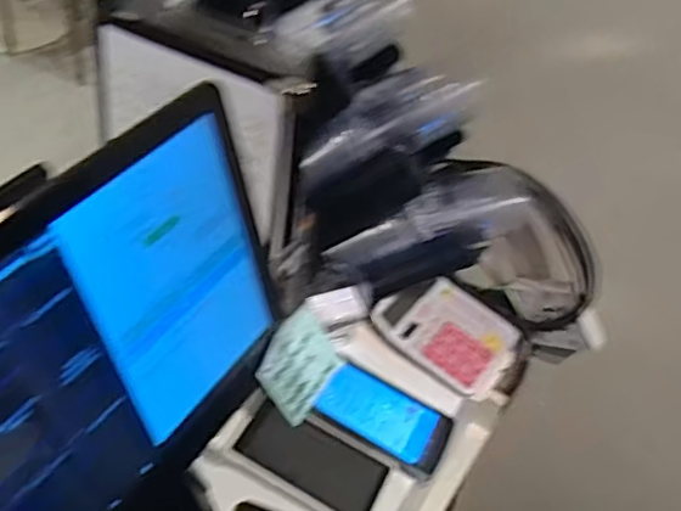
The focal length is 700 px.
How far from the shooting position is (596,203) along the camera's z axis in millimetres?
791

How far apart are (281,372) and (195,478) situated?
174 millimetres

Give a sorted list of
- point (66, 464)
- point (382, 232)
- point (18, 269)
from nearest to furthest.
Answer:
point (18, 269) < point (66, 464) < point (382, 232)

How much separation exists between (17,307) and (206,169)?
0.149 meters

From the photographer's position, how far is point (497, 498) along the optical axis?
1.103 meters

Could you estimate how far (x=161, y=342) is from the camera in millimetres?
455

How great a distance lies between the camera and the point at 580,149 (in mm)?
752

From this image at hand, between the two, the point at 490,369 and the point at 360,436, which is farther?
the point at 490,369

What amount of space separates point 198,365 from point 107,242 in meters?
0.133

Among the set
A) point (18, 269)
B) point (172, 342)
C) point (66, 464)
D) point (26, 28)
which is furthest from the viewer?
point (26, 28)

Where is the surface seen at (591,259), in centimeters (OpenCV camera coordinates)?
(24.6, 0.4, 68.9)

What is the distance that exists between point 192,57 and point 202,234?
254 millimetres

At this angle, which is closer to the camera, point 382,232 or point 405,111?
point 405,111

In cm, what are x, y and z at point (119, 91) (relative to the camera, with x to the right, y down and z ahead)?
(-22.4, -16.6, 71.3)

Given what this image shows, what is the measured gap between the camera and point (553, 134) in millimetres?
756

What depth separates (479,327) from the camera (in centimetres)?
81.4

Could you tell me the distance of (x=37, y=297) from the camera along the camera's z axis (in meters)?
0.366

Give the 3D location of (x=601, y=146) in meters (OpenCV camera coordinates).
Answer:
(0.272, -0.114, 0.734)

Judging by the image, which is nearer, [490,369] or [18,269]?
[18,269]

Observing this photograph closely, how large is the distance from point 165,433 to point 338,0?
1.334 ft

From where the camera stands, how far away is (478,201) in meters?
0.664

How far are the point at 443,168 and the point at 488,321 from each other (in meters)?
0.192

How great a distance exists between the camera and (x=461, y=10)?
27.03 inches
